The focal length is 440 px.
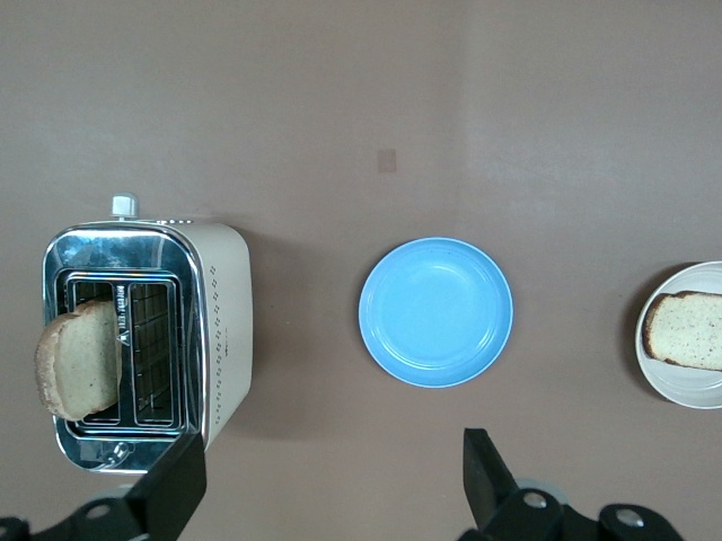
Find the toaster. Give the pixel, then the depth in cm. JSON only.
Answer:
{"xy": [152, 339], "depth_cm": 43.6}

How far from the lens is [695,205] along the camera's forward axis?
56.4 cm

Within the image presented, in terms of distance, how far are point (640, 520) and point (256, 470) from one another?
0.610m

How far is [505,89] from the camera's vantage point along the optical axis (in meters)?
0.548

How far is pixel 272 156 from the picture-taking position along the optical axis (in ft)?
1.841

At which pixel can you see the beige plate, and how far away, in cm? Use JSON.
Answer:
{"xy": [677, 378], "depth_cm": 58.3}

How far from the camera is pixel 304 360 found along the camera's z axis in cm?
59.6

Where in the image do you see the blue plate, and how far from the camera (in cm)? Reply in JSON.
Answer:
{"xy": [437, 311], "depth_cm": 58.0}

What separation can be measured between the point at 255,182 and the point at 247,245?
83 mm

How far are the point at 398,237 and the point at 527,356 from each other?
23.9cm

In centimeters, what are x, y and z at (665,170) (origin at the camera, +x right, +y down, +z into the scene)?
(38.7, -13.5, 55.8)

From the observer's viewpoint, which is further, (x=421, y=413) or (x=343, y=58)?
(x=421, y=413)

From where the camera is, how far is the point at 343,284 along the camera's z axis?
1.910ft

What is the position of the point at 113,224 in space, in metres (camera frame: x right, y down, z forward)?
(-0.230, -0.046, 0.397)

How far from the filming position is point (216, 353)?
0.438m

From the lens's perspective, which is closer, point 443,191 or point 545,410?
point 443,191

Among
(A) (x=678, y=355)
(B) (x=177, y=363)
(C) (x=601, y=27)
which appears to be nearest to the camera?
(B) (x=177, y=363)

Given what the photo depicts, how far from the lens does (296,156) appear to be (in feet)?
1.840

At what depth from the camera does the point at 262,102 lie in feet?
1.813

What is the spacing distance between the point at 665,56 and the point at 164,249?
627 mm
